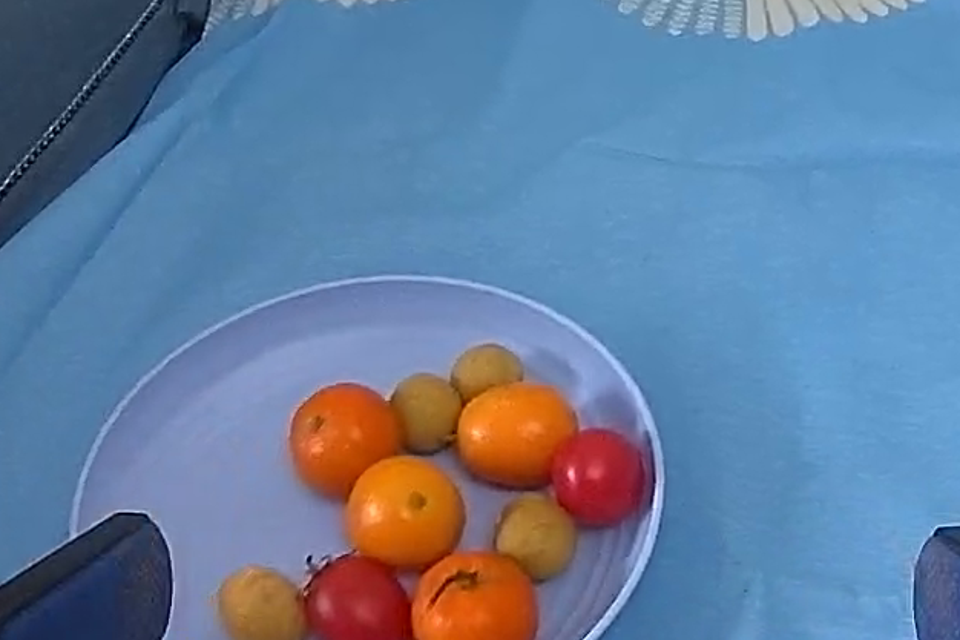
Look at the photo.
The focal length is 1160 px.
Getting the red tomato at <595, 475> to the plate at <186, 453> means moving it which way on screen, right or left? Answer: Left
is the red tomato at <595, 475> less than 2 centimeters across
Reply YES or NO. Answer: NO
